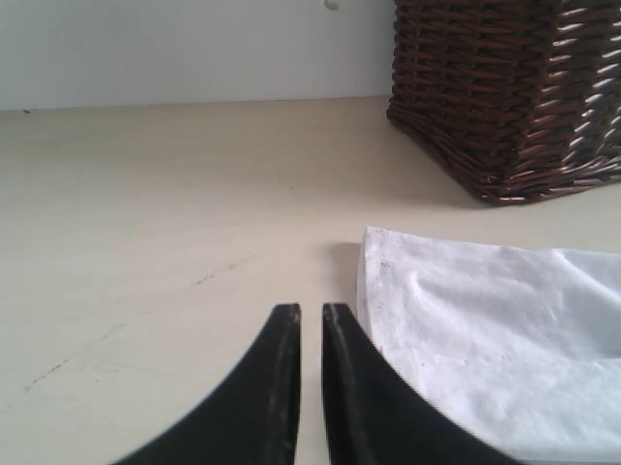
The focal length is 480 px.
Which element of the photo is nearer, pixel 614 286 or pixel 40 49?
pixel 614 286

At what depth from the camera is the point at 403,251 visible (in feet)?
1.35

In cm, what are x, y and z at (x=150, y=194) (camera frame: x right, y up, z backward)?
(-15.9, 1.7, -48.3)

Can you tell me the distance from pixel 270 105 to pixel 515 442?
520 mm

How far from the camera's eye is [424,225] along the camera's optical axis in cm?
44.2

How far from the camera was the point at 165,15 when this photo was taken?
1.983 feet

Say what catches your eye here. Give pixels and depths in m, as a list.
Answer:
- table (146, 194): 0.483 m

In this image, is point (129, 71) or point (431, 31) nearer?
point (431, 31)

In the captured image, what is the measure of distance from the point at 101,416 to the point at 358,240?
0.24 meters

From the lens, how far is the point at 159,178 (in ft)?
1.67

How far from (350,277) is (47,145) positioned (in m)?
0.41

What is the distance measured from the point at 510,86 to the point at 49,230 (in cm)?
42.2

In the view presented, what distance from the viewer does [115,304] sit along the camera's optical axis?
358 millimetres

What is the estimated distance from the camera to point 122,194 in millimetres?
483

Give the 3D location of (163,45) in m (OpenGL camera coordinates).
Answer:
(-0.189, 0.216, -0.625)

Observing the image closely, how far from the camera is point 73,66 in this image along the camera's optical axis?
627 millimetres

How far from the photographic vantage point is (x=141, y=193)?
485 mm

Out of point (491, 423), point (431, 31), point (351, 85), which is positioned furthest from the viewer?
point (351, 85)
